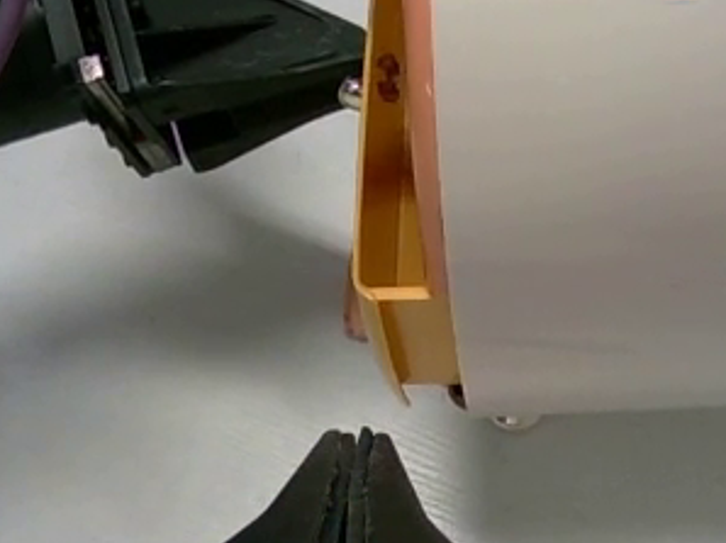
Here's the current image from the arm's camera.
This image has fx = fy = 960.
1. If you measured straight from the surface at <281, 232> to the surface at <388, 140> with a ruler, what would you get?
0.201 meters
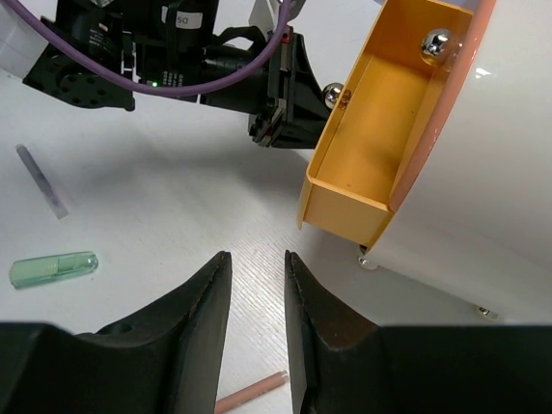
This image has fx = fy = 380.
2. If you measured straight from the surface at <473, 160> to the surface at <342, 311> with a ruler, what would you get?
0.153 meters
